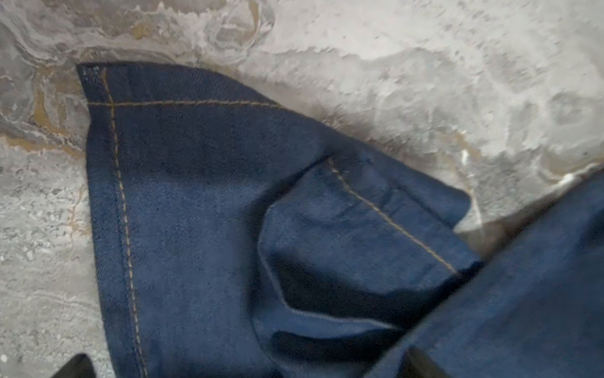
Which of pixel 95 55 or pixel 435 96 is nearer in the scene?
pixel 95 55

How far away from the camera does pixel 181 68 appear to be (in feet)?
0.424

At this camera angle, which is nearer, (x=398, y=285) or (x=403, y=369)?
(x=403, y=369)

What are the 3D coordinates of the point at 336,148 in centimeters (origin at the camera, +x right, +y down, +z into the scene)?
(1.3, -1.6, 14.6)

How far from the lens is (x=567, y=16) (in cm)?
17.8

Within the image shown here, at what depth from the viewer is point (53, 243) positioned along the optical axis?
5.18 inches

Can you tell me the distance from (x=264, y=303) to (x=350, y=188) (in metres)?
0.060

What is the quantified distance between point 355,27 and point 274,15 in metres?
0.035

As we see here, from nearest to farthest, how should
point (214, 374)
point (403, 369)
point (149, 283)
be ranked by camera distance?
point (403, 369) < point (149, 283) < point (214, 374)

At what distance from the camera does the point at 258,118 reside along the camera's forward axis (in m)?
0.140

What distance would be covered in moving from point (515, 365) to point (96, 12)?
24.0 centimetres

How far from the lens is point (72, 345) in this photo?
0.144 meters

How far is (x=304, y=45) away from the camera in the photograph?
144 mm

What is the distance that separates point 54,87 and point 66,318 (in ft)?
0.309

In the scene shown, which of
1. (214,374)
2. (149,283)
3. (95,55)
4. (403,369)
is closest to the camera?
(403,369)

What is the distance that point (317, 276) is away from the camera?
0.161 m

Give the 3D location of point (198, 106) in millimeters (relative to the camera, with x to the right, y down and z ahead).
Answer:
(-43, -32, 134)

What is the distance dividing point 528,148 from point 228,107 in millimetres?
151

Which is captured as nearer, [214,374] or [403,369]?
[403,369]

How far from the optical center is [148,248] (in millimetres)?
141

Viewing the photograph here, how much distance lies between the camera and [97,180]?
128mm

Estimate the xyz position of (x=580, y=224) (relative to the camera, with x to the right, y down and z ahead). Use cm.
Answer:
(13.9, 1.6, 20.2)

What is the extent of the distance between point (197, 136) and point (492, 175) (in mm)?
146
